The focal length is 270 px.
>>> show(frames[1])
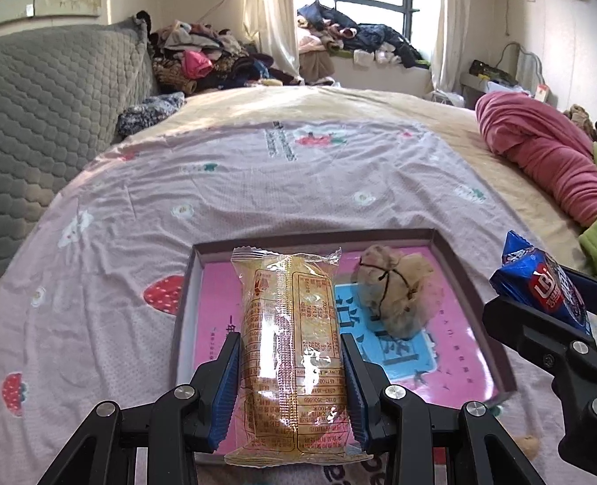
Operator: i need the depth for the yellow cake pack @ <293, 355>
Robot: 94 mm
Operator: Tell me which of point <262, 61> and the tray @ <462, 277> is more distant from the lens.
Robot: Point <262, 61>
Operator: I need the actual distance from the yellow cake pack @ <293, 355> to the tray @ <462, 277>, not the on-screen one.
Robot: 261 mm
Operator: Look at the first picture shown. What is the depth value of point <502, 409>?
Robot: 174 mm
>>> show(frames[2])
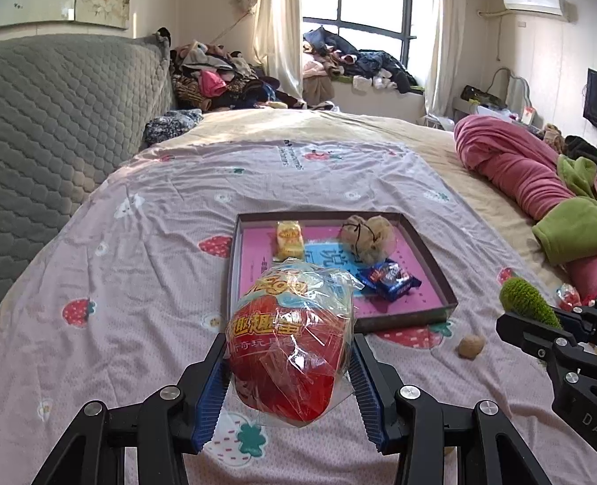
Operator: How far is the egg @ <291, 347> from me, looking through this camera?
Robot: 83 mm
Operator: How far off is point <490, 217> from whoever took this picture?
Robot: 600 mm
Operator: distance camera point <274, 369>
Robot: 79 mm
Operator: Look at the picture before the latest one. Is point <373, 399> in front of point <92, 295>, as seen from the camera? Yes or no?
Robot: Yes
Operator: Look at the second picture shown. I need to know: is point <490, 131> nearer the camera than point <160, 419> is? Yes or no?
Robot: No
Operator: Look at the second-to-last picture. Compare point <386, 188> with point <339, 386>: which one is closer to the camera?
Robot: Point <339, 386>
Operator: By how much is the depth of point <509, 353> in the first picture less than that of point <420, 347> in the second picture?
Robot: 81 mm
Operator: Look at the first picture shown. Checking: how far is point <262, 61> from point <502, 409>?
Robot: 2159 mm
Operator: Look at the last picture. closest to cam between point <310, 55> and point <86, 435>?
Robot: Point <86, 435>
